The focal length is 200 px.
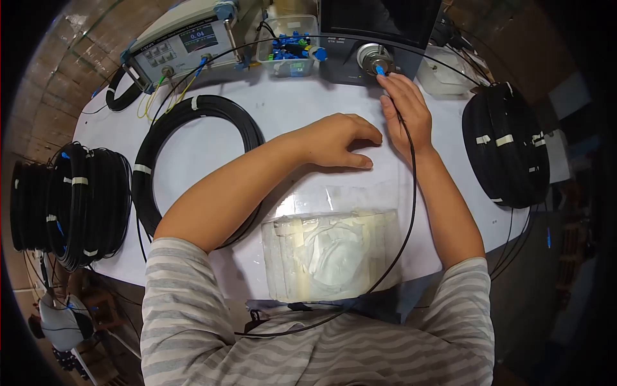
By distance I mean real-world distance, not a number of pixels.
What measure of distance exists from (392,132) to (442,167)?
0.368ft

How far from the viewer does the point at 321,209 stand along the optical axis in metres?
0.335

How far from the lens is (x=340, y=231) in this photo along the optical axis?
0.290 meters

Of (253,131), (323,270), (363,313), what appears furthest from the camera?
(363,313)

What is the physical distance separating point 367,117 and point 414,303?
1.656 feet

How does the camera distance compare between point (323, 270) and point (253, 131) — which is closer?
point (323, 270)

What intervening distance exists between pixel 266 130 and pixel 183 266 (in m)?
0.279

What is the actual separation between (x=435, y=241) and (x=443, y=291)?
3.89 inches

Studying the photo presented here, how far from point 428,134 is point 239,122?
0.332 m

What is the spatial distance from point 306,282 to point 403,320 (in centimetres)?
38.3

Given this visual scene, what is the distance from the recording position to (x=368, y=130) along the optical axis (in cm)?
28.7

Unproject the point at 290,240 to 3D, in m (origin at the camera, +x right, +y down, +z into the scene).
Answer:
(-0.019, 0.068, 0.303)

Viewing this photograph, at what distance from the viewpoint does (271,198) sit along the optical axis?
0.337 metres

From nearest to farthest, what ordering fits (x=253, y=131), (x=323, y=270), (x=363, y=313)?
(x=323, y=270) < (x=253, y=131) < (x=363, y=313)

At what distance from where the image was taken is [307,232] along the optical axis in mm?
298

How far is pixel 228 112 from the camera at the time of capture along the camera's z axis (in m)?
0.326

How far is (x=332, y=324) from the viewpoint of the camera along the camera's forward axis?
303mm

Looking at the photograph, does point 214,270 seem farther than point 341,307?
No

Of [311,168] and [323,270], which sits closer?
[323,270]

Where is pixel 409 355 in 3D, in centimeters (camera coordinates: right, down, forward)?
(14.2, 20.9, 16.8)

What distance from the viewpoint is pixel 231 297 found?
324 mm

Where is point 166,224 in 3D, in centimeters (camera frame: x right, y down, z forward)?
(-18.8, 3.9, 22.6)

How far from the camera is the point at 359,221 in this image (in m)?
0.296
